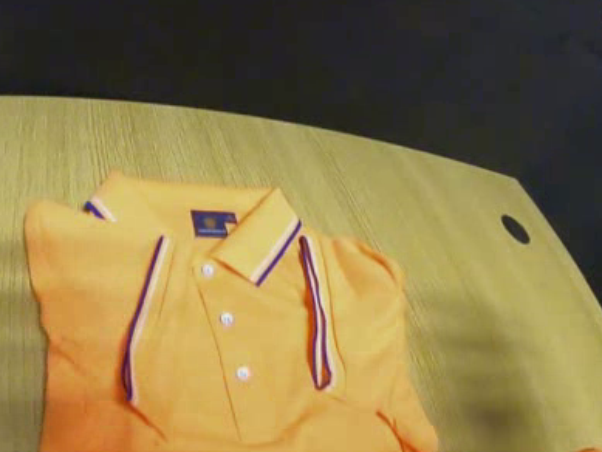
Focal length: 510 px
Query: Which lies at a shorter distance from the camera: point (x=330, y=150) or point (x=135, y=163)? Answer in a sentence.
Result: Between point (x=330, y=150) and point (x=135, y=163), the one that comes first in depth is point (x=135, y=163).
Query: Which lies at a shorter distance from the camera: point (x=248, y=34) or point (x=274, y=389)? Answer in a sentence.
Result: Between point (x=248, y=34) and point (x=274, y=389), the one that comes first in depth is point (x=274, y=389).
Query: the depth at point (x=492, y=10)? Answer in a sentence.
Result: The image puts point (x=492, y=10) at a depth of 49.9 centimetres.
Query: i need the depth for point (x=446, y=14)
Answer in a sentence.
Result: The depth of point (x=446, y=14) is 49.7 centimetres.
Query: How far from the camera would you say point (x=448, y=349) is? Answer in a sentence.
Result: The estimated depth of point (x=448, y=349) from the camera is 43.5 centimetres.
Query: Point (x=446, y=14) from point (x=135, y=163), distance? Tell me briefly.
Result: Straight-line distance, point (x=446, y=14) to point (x=135, y=163): 38.7 centimetres.
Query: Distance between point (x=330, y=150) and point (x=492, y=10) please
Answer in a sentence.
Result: The segment joining point (x=330, y=150) and point (x=492, y=10) has a length of 29.3 centimetres.
